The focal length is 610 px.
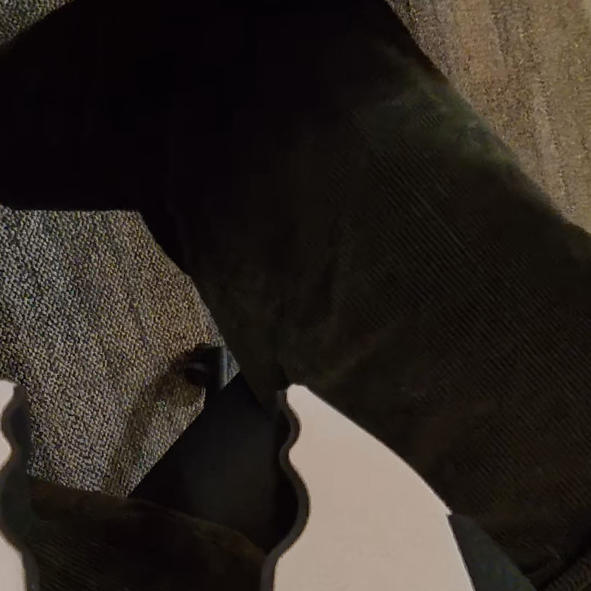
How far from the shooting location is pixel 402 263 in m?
0.303

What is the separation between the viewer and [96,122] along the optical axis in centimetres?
39.4

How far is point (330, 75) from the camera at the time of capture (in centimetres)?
34.1

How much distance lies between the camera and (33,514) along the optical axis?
0.721ft

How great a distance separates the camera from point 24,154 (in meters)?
0.444

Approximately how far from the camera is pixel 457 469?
10.79 inches

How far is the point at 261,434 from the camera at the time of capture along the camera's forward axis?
0.329 meters

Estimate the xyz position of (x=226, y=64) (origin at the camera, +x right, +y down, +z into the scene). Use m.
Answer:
(-0.042, -0.114, 0.353)

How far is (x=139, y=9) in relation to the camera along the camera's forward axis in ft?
1.255

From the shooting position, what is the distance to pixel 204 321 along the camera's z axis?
0.940 metres
